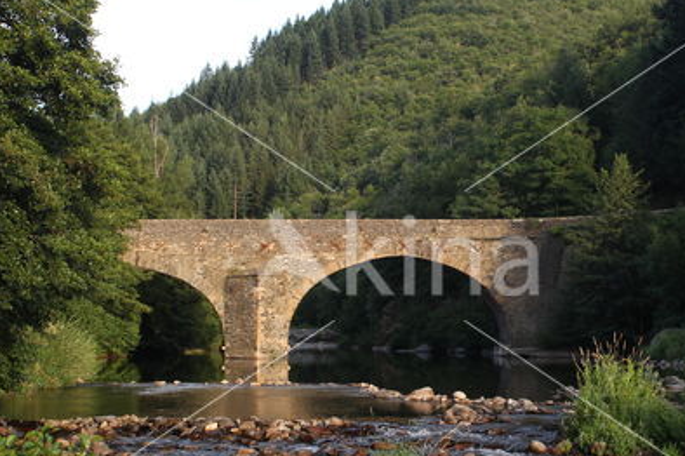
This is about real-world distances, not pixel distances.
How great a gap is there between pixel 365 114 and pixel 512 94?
82.2 ft

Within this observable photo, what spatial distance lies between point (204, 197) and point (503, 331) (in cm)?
4153

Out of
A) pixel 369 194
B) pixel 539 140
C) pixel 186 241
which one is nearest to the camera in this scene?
pixel 186 241

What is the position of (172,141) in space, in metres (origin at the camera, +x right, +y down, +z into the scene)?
(-14.74, -7.49, 79.45)

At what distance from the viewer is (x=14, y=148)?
10474 mm

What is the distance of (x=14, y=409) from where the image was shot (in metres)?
14.4

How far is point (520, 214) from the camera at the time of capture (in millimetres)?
36759

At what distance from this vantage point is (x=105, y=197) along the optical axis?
536 inches

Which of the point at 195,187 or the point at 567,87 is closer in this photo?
the point at 567,87

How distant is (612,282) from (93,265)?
19361 mm

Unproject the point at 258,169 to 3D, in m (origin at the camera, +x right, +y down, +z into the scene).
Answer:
(-6.55, -4.54, 70.62)

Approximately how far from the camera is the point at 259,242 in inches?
1095

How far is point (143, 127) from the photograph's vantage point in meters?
58.3

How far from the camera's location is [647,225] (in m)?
27.9

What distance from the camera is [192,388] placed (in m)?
18.4

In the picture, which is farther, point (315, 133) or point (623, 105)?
point (315, 133)

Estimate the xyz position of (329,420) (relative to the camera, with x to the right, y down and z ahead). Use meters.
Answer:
(-0.18, 2.73, 12.64)

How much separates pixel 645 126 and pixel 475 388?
67.9 ft

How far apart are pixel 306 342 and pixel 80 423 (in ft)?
113

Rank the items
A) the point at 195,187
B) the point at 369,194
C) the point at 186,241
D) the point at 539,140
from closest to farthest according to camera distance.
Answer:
the point at 186,241, the point at 539,140, the point at 369,194, the point at 195,187

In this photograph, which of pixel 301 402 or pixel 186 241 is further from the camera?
pixel 186 241

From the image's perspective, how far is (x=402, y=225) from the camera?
2797cm

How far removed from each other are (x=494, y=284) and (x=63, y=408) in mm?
17797
